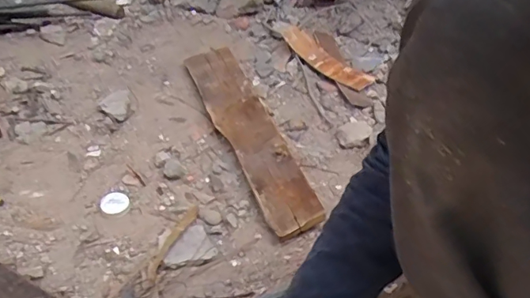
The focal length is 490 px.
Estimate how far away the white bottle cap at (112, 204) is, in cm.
71.2
